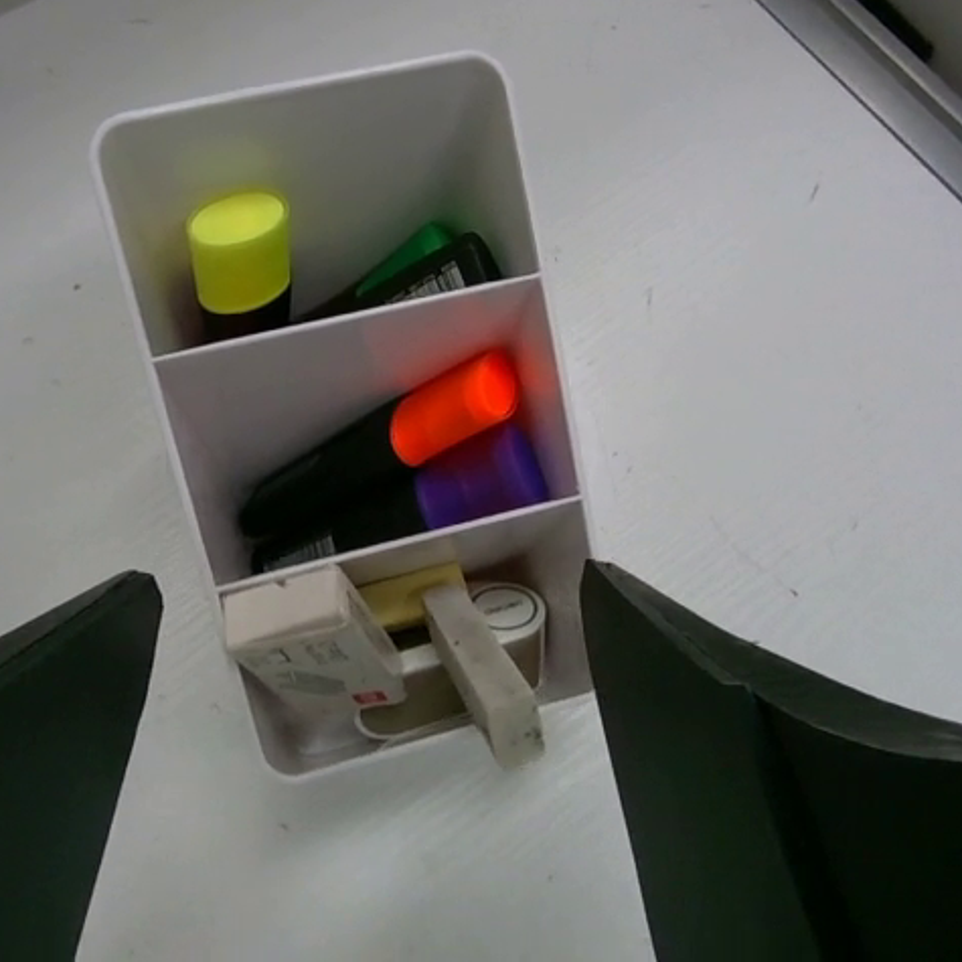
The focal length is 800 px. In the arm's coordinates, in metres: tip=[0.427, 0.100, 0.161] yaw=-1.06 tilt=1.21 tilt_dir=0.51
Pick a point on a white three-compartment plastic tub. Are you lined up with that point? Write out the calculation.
White three-compartment plastic tub: at (333, 112)
Spot straight below the gripper: (376, 625)
Gap right in the picture ≈ -0.009 m
Gap up in the picture ≈ 0.111 m
Picture right, in the arm's axes = (cos(yaw), sin(yaw)) = (cos(-1.06), sin(-1.06)) = (0.489, -0.872)
Picture up, in the arm's axes = (-sin(yaw), cos(yaw)) = (0.872, 0.489)
Move = gap right × picture right + gap up × picture up = -0.009 × (0.489, -0.872) + 0.111 × (0.872, 0.489) = (0.092, 0.062) m
Target = tip + move = (0.427, 0.100) + (0.092, 0.062) = (0.519, 0.162) m
Distance to move = √(0.092² + 0.062²) = 0.111 m
Lined up (within 0.02 m)? 0.111 ≥ 0.02, so no
